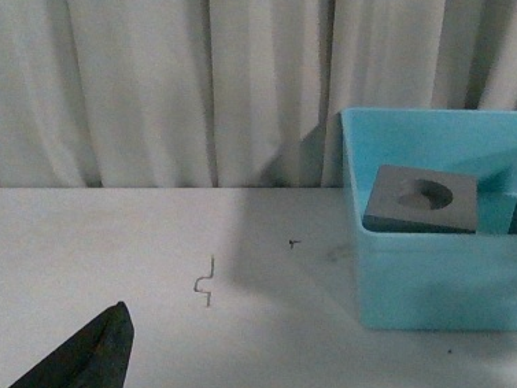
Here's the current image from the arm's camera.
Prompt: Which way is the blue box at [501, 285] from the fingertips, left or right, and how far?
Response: My estimate is 0.152 metres right.

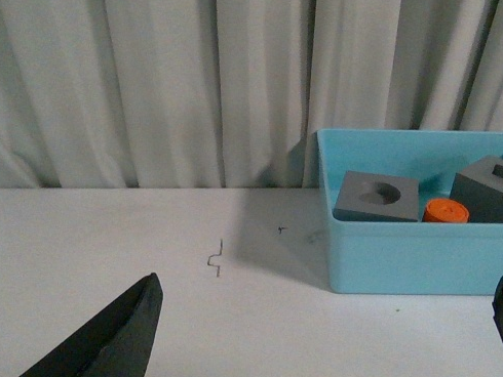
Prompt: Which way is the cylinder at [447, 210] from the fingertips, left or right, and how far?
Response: My estimate is 0.183 metres right.

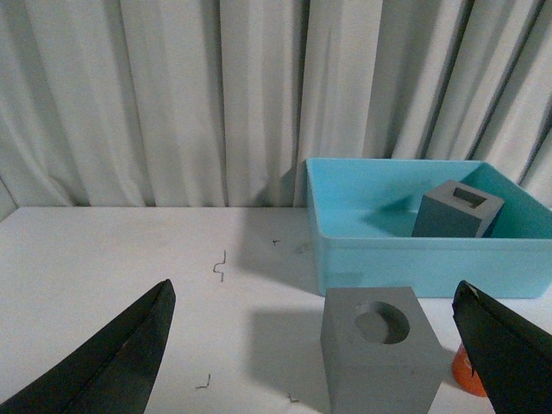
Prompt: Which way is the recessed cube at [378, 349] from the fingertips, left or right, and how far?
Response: My estimate is 0.078 metres right.

